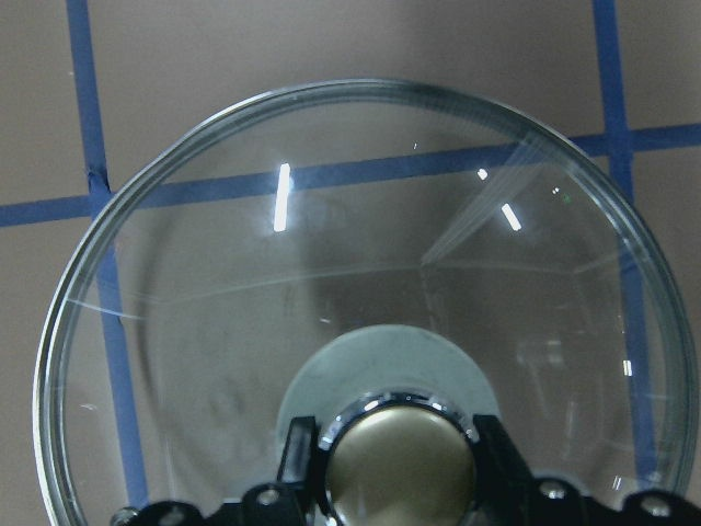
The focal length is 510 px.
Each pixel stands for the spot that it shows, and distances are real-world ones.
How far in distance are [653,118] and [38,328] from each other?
0.969 feet

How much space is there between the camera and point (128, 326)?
0.235 metres

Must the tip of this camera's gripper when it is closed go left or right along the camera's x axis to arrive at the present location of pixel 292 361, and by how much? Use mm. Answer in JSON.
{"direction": "left", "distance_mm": 41}

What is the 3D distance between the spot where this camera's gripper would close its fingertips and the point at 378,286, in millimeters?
87

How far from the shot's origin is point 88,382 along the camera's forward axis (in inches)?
9.22

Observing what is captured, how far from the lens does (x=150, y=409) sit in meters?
0.237

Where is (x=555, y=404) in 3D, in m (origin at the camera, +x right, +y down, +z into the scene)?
(0.093, 0.066, 0.235)

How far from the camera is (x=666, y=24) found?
0.223 meters

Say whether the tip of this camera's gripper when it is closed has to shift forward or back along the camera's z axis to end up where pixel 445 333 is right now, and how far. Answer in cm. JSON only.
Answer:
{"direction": "forward", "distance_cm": 7.4}

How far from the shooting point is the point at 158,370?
0.237m

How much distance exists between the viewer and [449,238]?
0.233m

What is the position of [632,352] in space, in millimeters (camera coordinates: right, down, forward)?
(128, 42, 234)

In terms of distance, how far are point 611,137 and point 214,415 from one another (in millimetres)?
222

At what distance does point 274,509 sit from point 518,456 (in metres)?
0.063

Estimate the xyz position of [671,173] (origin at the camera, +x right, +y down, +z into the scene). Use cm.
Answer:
(14.2, -4.0, 22.6)

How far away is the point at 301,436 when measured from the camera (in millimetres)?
142

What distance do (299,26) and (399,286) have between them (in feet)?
0.410

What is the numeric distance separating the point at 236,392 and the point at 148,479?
0.058m

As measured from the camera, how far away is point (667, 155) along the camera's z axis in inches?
8.90

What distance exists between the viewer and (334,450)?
0.143 metres

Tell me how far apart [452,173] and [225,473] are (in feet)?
0.580

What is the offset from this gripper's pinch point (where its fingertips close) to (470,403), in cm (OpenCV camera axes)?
(2.6, -1.2, 0.5)
